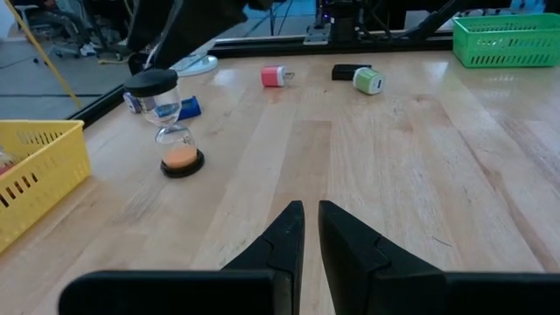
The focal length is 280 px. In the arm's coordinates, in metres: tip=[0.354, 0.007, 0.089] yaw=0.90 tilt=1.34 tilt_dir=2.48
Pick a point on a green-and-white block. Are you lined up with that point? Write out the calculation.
Green-and-white block: at (367, 80)
Where the gripper would land if lowered vertically: below the picture
Offset right in the picture ≈ 0.106 m
Offset up in the picture ≈ 0.312 m
Picture right, in the arm's axes = (cos(yaw), sin(yaw)) = (cos(0.90), sin(0.90)) = (0.622, 0.783)
Picture up, in the arm's axes = (-sin(yaw), cos(yaw)) = (-0.783, 0.622)
Move = offset right * picture right + offset up * picture up = 0.106 * (0.622, 0.783) + 0.312 * (-0.783, 0.622) = (-0.178, 0.277) m
New position = tip + move = (0.354, 0.007) + (-0.178, 0.277) = (0.176, 0.284) m
Length of the move = sqrt((-0.178)^2 + 0.277^2) = 0.329 m
Lined up (within 0.02 m)? 0.329 >= 0.02, so no
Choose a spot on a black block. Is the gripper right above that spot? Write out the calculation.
Black block: at (350, 70)
Where the gripper would land if lowered vertically: below the picture
Offset right in the picture ≈ 0.094 m
Offset up in the picture ≈ 0.372 m
Picture right, in the arm's axes = (cos(yaw), sin(yaw)) = (cos(0.90), sin(0.90)) = (0.622, 0.783)
Picture up, in the arm's axes = (-sin(yaw), cos(yaw)) = (-0.783, 0.622)
Move = offset right * picture right + offset up * picture up = 0.094 * (0.622, 0.783) + 0.372 * (-0.783, 0.622) = (-0.233, 0.305) m
New position = tip + move = (0.354, 0.007) + (-0.233, 0.305) = (0.121, 0.312) m
Length of the move = sqrt((-0.233)^2 + 0.305^2) = 0.384 m
Lined up (within 0.02 m)? 0.384 >= 0.02, so no
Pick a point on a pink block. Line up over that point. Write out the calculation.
Pink block: at (273, 75)
Where the gripper would land if lowered vertically: below the picture
Offset right in the picture ≈ -0.028 m
Offset up in the picture ≈ 0.371 m
Picture right, in the arm's axes = (cos(yaw), sin(yaw)) = (cos(0.90), sin(0.90)) = (0.622, 0.783)
Picture up, in the arm's axes = (-sin(yaw), cos(yaw)) = (-0.783, 0.622)
Move = offset right * picture right + offset up * picture up = -0.028 * (0.622, 0.783) + 0.371 * (-0.783, 0.622) = (-0.308, 0.209) m
New position = tip + move = (0.354, 0.007) + (-0.308, 0.209) = (0.046, 0.216) m
Length of the move = sqrt((-0.308)^2 + 0.209^2) = 0.372 m
Lined up to begin with (within 0.02 m)? 0.372 >= 0.02, so no
